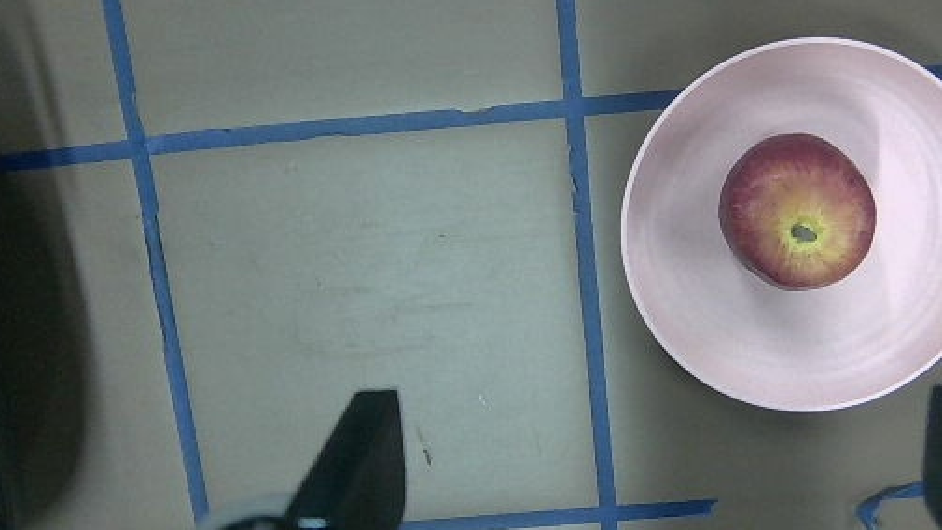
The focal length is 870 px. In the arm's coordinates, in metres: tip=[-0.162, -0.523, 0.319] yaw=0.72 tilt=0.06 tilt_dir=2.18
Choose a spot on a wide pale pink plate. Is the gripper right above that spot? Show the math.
Wide pale pink plate: pixel (838, 344)
Where the gripper would land: (631, 190)
Error right in the image ≈ 0.114 m
Error up in the image ≈ -0.091 m
Image right, in the arm's axes = (cos(yaw), sin(yaw)) = (cos(0.72), sin(0.72)) = (0.752, 0.659)
Image up, in the arm's axes = (-sin(yaw), cos(yaw)) = (-0.659, 0.752)
Move = error right × image right + error up × image up = 0.114 × (0.752, 0.659) + (-0.091) × (-0.659, 0.752) = (0.146, 0.007) m
Target = tip + move = (-0.162, -0.523) + (0.146, 0.007) = (-0.016, -0.516) m
Distance to move = √(0.146² + 0.007²) = 0.146 m
Lined up (within 0.02 m)? 0.146 ≥ 0.02, so no
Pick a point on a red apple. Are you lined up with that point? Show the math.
Red apple: pixel (797, 202)
Where the gripper would land: (631, 190)
Error right in the image ≈ 0.077 m
Error up in the image ≈ -0.001 m
Image right, in the arm's axes = (cos(yaw), sin(yaw)) = (cos(0.72), sin(0.72)) = (0.752, 0.659)
Image up, in the arm's axes = (-sin(yaw), cos(yaw)) = (-0.659, 0.752)
Move = error right × image right + error up × image up = 0.077 × (0.752, 0.659) + (-0.001) × (-0.659, 0.752) = (0.059, 0.050) m
Target = tip + move = (-0.162, -0.523) + (0.059, 0.050) = (-0.103, -0.473) m
Distance to move = √(0.059² + 0.050²) = 0.077 m
Lined up (within 0.02 m)? 0.077 ≥ 0.02, so no
